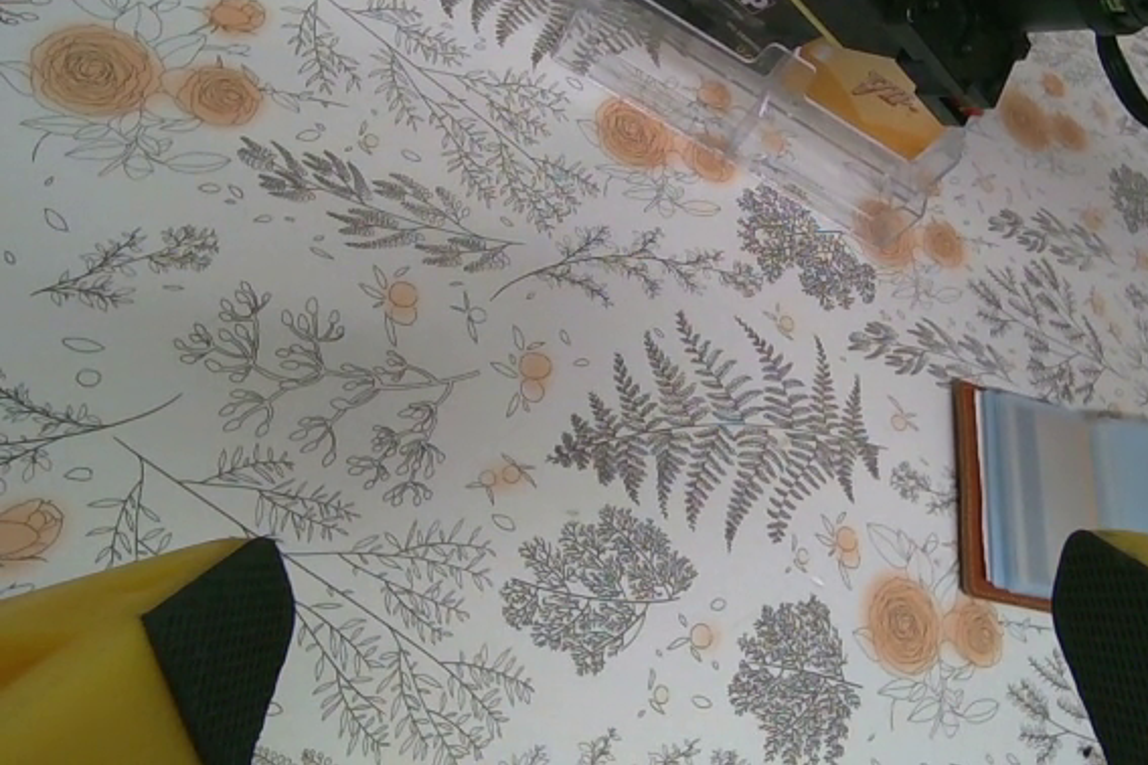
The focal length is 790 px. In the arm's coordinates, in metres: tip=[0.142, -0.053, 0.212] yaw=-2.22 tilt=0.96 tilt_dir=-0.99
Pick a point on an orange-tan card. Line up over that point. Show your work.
Orange-tan card: pixel (883, 96)
Where the gripper would land: (405, 618)
Gap right in the picture: about 0.192 m
Gap up in the picture: about 0.237 m
Picture right, in the arm's axes = (cos(yaw), sin(yaw)) = (cos(-2.22), sin(-2.22)) = (-0.605, -0.797)
Picture up, in the arm's axes = (-sin(yaw), cos(yaw)) = (0.797, -0.605)
Move = gap right * picture right + gap up * picture up = 0.192 * (-0.605, -0.797) + 0.237 * (0.797, -0.605) = (0.073, -0.296) m
Goal = tip + move = (0.142, -0.053) + (0.073, -0.296) = (0.215, -0.349) m
Distance to move = sqrt(0.073^2 + (-0.296)^2) = 0.305 m
Lined up to begin with (within 0.02 m)? 0.305 >= 0.02, so no
